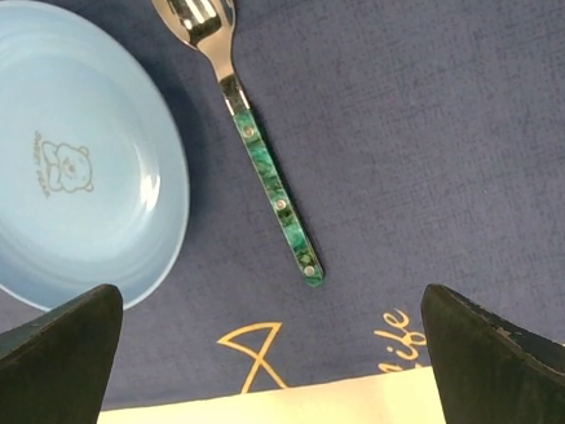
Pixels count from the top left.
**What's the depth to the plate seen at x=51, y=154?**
33.3 cm

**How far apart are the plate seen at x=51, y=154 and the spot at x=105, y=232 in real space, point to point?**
6.2 cm

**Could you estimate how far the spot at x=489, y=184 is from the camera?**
27.2 cm

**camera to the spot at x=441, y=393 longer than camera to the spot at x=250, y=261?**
nope

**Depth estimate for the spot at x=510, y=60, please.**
24.8 cm

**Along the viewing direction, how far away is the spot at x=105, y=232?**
34.3 cm

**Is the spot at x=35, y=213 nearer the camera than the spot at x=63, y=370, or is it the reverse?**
the spot at x=63, y=370

